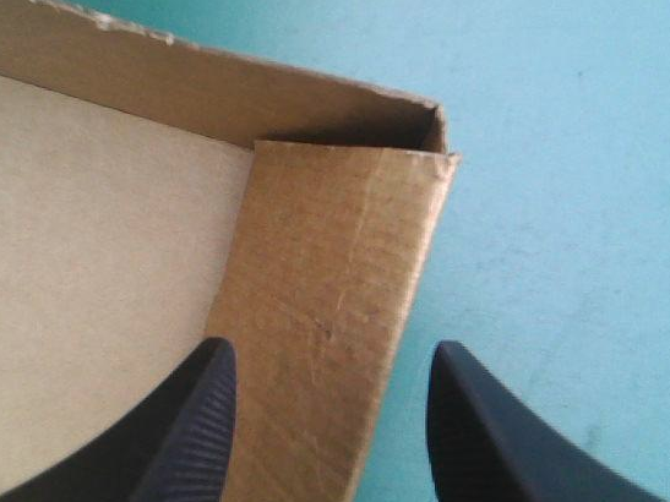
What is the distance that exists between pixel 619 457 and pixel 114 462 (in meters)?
0.225

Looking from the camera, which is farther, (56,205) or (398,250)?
(56,205)

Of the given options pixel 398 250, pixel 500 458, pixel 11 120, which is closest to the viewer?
pixel 500 458

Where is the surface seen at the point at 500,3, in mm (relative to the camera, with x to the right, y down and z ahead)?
(66, -99, 240)

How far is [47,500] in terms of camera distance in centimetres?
6.7

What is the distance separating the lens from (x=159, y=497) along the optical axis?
0.073m

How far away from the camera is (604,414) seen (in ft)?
0.802

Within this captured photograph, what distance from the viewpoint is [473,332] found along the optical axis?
0.803 ft

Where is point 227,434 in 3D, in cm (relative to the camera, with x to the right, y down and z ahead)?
(-2.0, 3.4, 11.5)

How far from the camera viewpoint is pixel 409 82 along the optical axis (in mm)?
242

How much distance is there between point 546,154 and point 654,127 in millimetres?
43

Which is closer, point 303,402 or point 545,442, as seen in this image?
point 545,442

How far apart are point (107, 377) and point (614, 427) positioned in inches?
7.77

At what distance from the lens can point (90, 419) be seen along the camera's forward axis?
0.763 feet

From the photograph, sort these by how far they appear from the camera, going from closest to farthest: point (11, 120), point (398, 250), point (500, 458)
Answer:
point (500, 458) → point (398, 250) → point (11, 120)

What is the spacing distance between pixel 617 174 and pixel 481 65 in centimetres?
6.9

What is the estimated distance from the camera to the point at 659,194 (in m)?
0.242

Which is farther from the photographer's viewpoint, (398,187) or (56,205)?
(56,205)

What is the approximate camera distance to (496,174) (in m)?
0.242

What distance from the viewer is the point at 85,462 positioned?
0.076 metres

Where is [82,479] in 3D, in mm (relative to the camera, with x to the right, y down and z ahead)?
(-29, 27, 72)

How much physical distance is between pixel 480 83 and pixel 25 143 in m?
0.178

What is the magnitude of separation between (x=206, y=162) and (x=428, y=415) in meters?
0.145
